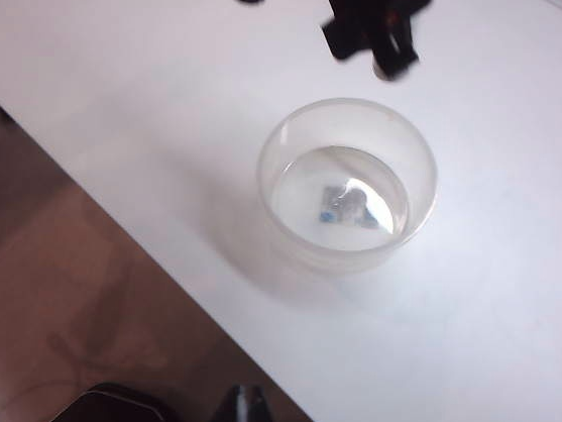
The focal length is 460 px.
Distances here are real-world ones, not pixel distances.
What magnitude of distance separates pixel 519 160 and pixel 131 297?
39.40 inches

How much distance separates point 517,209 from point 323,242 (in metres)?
0.192

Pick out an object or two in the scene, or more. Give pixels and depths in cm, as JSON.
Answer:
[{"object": "box", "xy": [346, 184], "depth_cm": 46.7}]

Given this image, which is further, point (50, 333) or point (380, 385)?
point (50, 333)

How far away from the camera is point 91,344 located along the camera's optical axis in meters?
1.156

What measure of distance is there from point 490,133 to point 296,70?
0.224 m

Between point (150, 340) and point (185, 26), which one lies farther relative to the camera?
point (150, 340)

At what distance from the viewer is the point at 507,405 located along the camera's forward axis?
37.9 centimetres

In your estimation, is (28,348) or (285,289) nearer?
(285,289)

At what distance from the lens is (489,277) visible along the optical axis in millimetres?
422

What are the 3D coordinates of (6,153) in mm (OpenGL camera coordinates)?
(-822, 171, -1390)

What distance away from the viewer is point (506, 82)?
0.508 m

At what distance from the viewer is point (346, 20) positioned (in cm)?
24.3

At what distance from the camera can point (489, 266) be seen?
1.399 feet

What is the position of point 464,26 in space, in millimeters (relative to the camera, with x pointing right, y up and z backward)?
(217, 218, -543)

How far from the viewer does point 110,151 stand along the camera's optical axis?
1.623 ft

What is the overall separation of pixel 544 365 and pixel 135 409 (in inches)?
35.93

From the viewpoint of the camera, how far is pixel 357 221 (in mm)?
450
